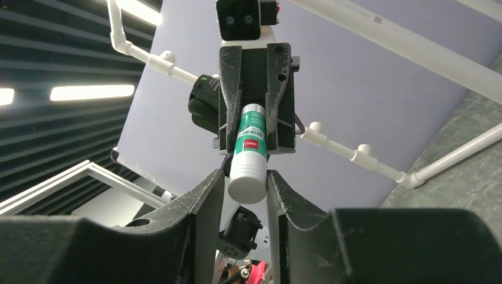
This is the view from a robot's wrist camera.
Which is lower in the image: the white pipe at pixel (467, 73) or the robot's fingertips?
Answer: In the image, the robot's fingertips appear lower than the white pipe at pixel (467, 73).
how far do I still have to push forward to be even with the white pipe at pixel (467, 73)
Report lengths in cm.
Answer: 15.0 cm forward.
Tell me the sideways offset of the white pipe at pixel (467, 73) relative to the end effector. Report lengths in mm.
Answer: I'd say 233 mm to the right.
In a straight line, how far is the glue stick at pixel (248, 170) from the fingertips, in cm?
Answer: The glue stick at pixel (248, 170) is 2.4 cm away.
